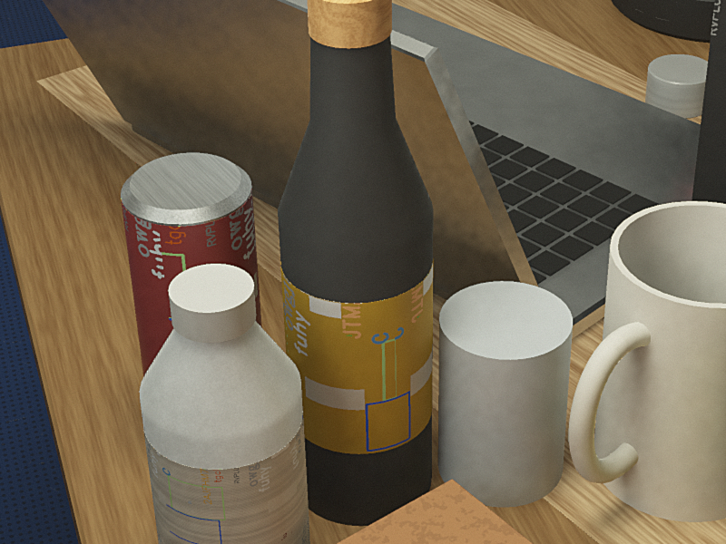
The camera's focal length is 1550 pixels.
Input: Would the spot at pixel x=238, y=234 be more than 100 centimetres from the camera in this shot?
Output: nope
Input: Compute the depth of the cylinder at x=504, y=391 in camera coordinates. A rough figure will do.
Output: 62 centimetres
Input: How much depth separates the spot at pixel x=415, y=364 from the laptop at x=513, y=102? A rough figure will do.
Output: 32 centimetres
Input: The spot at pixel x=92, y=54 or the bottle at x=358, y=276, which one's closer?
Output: the bottle at x=358, y=276
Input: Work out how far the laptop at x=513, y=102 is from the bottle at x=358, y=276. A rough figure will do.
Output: 38 centimetres
